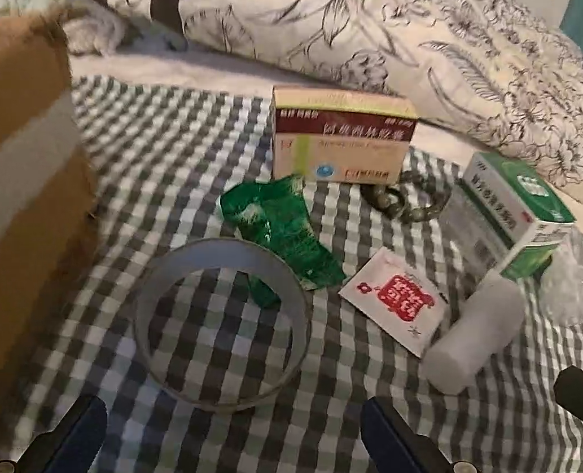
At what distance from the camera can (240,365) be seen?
0.164 m

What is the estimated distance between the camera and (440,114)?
38.9 cm

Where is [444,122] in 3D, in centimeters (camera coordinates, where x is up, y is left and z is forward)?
(15.2, -19.7, 39.9)

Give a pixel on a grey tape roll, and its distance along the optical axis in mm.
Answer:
(224, 324), 177 mm

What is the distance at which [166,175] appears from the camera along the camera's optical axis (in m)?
0.248

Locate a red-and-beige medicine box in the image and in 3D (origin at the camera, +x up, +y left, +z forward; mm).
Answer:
(342,138), at (72, -39, 246)

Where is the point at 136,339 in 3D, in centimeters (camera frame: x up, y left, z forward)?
(-4.7, 7.3, 14.7)

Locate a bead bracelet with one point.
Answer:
(404,200)

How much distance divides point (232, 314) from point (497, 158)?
0.780ft

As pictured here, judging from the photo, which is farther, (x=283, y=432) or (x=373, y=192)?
(x=373, y=192)

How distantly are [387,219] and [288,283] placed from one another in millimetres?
138

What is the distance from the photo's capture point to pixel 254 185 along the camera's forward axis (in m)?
0.212

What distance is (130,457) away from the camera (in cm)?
12.1

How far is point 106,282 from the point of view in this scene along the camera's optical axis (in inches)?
6.99

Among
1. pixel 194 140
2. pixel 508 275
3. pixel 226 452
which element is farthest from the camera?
pixel 194 140

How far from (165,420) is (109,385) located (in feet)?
0.108

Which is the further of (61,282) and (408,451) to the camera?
(61,282)

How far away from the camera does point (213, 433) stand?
138mm

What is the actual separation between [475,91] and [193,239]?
374 millimetres

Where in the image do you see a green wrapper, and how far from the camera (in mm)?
(280, 234), 196 mm

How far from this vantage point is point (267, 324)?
0.182m
